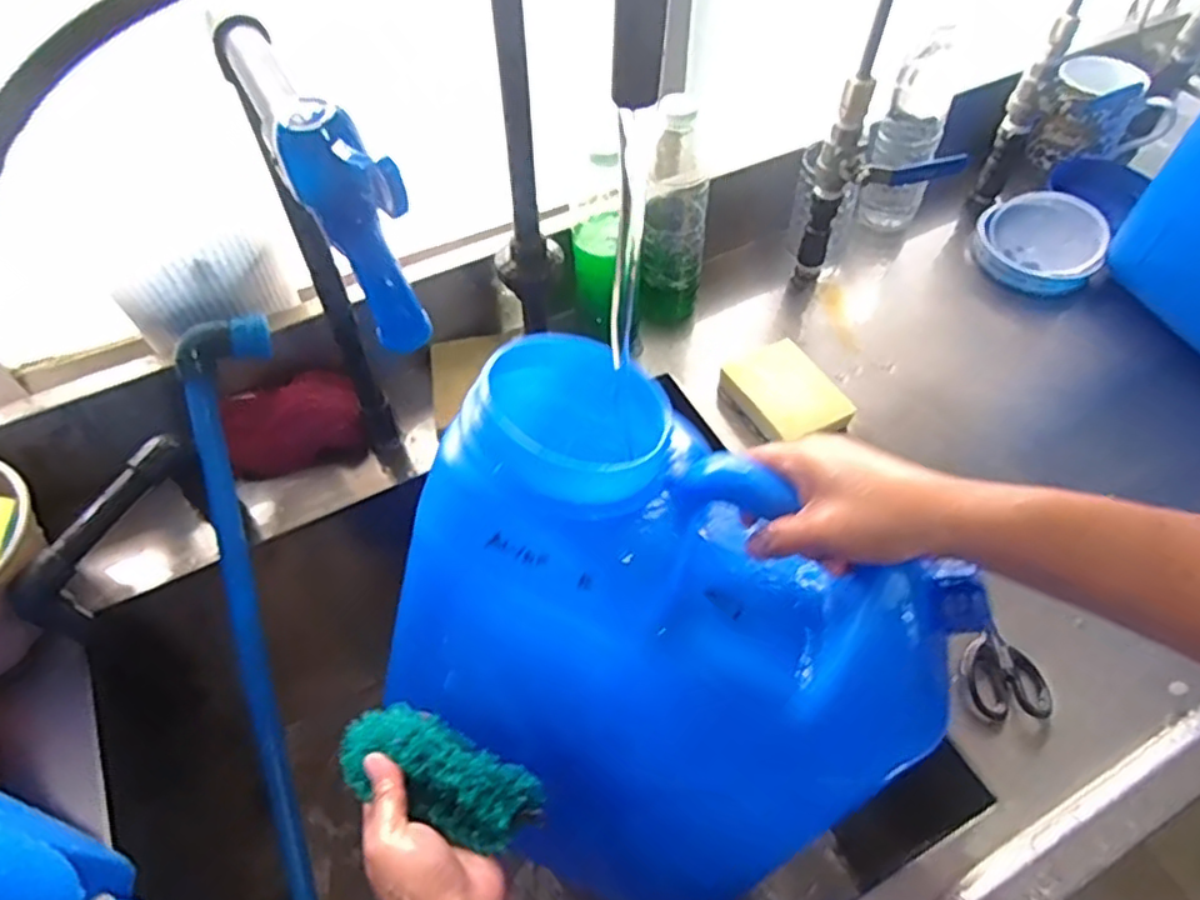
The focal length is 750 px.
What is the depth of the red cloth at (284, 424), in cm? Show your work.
Endpoints: (226, 443), (359, 404)
Physical size ≈ 11.7 cm
Apparent size = sqrt((359 - 226)^2 + (443 - 404)^2) = 139 px
Distance from the camera = focal length * physical size / apparent size = 750 * 11.7 / 139 = 63.1 cm
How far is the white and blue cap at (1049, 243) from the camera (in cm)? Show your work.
Endpoints: (971, 241), (1110, 241)
Physical size ≈ 14.2 cm
Apparent size = 1110 - 971 = 139 px
Distance from the camera = focal length * physical size / apparent size = 750 * 14.2 / 139 = 76.6 cm
